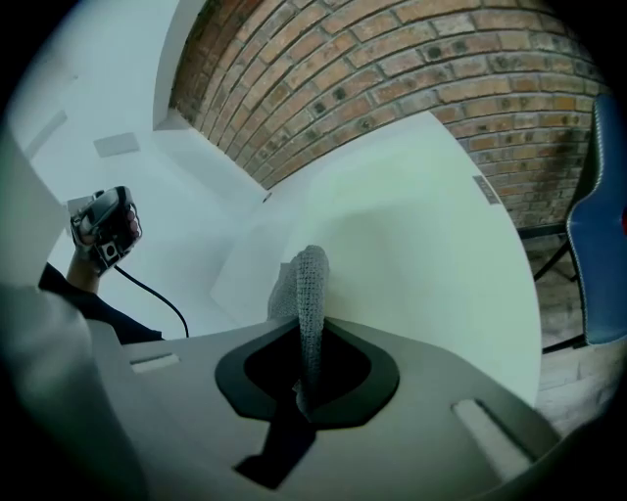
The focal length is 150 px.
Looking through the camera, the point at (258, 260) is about 41.5cm away.
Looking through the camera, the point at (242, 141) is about 54.3cm away.
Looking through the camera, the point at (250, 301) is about 34.1cm away.
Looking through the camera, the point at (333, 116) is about 38.7cm away.
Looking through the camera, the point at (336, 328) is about 8.2cm away.
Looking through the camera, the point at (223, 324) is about 58.0cm away.
